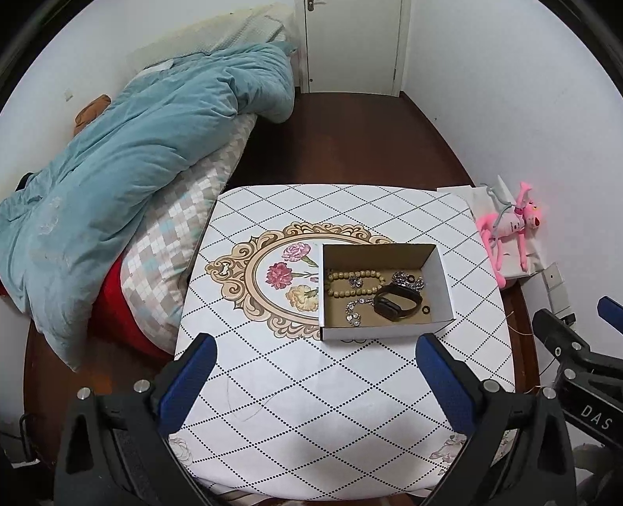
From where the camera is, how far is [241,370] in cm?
30.6

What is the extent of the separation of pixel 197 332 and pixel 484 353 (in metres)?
0.468

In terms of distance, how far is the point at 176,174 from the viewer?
0.458 metres

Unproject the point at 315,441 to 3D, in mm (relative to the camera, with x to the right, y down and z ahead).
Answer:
(4, 249, 249)

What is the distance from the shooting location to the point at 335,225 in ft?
1.449

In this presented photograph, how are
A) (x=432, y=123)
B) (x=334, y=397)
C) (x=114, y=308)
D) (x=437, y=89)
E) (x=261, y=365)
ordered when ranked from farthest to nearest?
(x=432, y=123) → (x=437, y=89) → (x=114, y=308) → (x=261, y=365) → (x=334, y=397)

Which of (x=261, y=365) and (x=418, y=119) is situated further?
(x=418, y=119)

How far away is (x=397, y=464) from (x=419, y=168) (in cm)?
137.4

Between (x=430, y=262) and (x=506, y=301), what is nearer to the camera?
(x=430, y=262)

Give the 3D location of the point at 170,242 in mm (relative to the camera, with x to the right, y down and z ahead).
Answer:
(-273, -22, 410)

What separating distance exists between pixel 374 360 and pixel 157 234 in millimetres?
445

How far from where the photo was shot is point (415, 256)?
1.160 feet

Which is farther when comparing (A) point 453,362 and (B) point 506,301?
(B) point 506,301

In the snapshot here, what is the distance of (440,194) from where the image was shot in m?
0.485

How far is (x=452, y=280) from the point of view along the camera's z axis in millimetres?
369

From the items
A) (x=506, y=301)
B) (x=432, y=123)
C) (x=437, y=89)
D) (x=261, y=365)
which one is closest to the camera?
(x=261, y=365)

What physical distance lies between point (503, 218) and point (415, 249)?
2.137 feet

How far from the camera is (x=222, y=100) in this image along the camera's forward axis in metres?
0.511

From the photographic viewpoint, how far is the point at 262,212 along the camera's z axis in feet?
1.529

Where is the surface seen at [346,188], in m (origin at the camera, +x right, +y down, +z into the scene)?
(0.074, -0.136, 0.495)

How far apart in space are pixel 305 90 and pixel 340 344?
2275 mm

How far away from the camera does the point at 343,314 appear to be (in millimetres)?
348

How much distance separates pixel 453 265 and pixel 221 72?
2.628 feet
